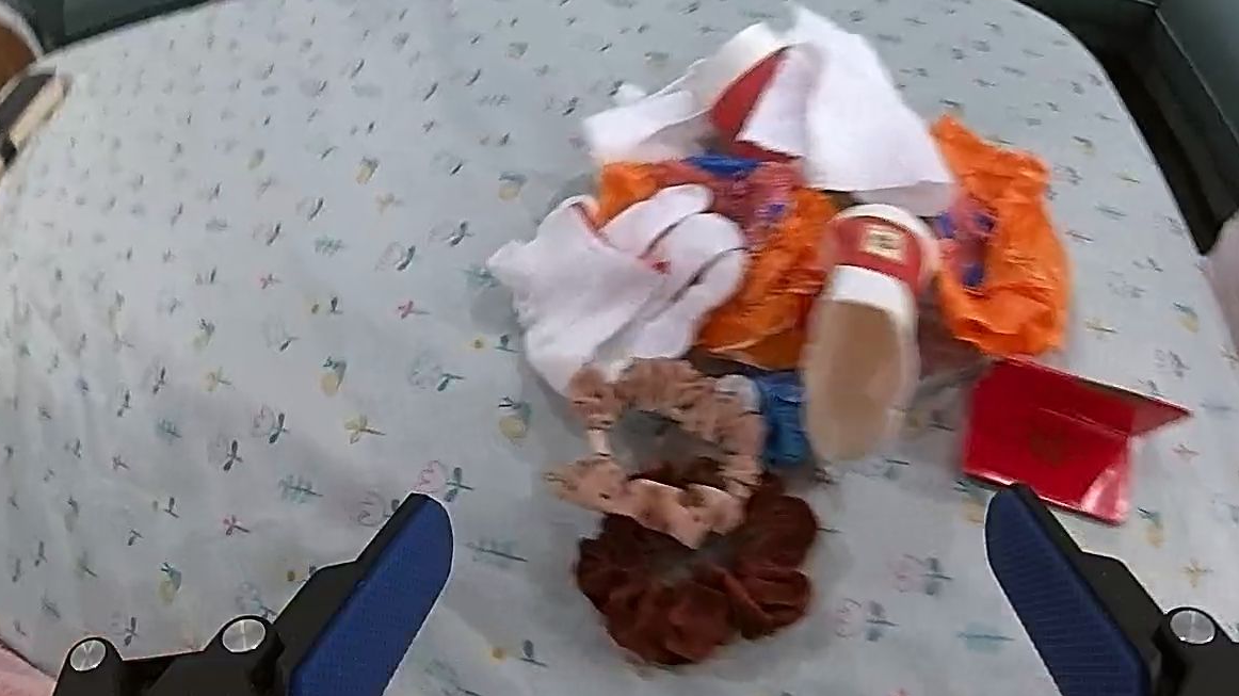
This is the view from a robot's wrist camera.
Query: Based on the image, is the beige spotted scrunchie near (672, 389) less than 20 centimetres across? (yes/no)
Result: Yes
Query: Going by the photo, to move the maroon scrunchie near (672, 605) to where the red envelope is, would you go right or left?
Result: Right
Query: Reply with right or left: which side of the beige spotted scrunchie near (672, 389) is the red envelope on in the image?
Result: Right
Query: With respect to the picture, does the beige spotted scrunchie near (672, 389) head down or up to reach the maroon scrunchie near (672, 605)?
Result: Down
